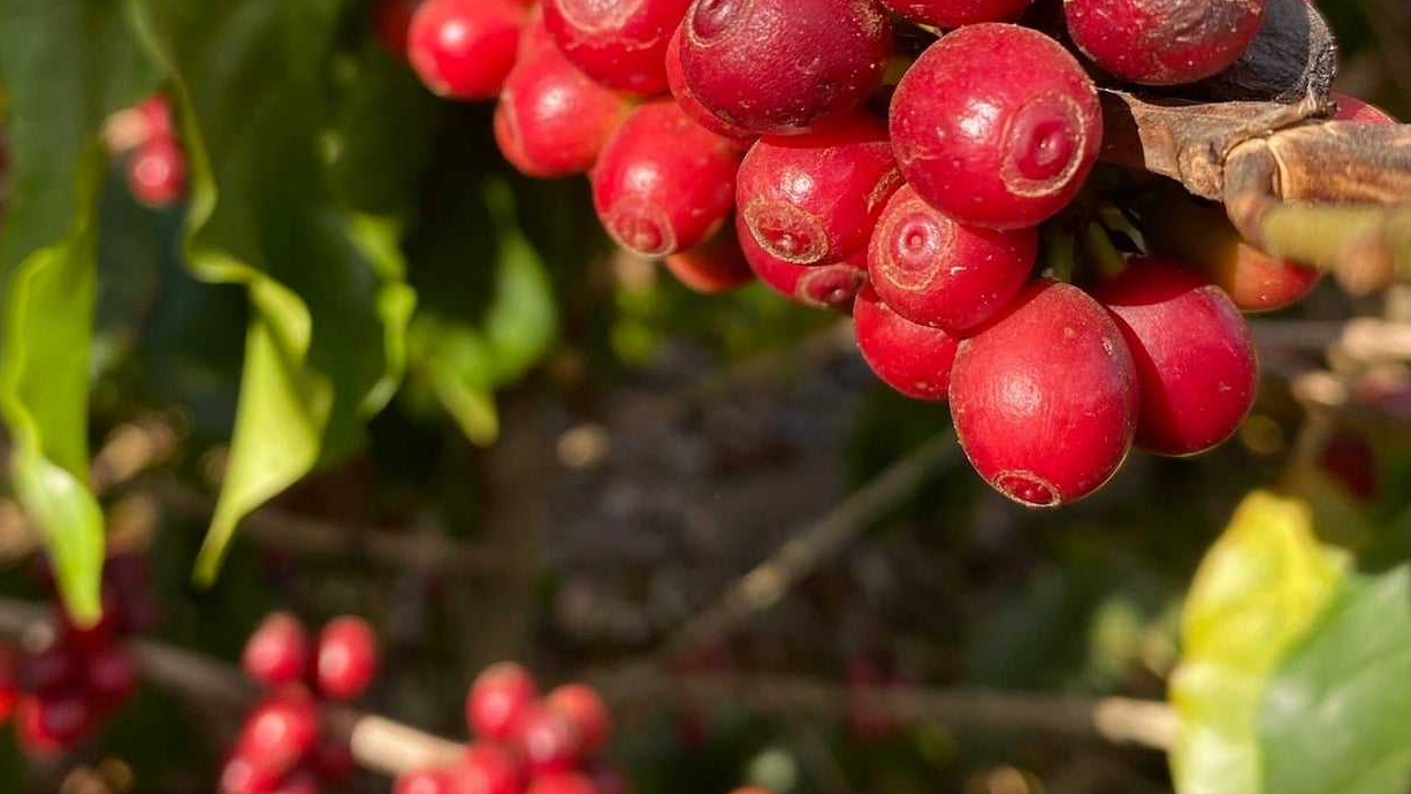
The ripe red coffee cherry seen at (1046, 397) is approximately 1.2 cm in width.
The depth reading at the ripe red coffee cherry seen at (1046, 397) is 13.5 cm.
